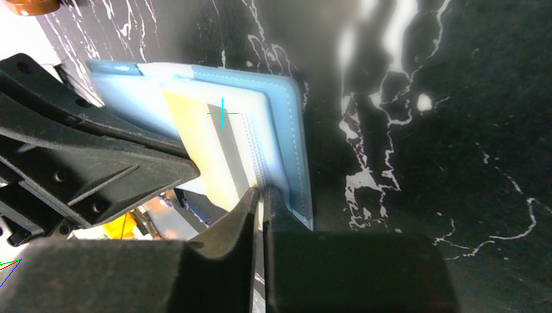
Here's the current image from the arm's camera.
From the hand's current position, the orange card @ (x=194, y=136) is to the left.
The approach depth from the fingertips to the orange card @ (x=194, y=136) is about 2.7 cm.
